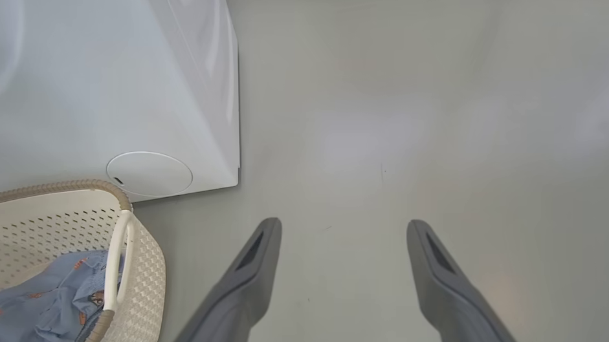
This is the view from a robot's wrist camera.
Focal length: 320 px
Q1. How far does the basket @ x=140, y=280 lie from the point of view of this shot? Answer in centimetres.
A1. 35.6cm

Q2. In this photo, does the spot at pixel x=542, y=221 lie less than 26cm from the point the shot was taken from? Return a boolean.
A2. false

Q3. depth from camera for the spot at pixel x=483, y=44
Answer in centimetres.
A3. 66.8cm

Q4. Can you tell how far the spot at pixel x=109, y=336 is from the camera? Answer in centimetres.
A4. 29.6cm

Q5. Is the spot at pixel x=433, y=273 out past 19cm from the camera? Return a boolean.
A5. false

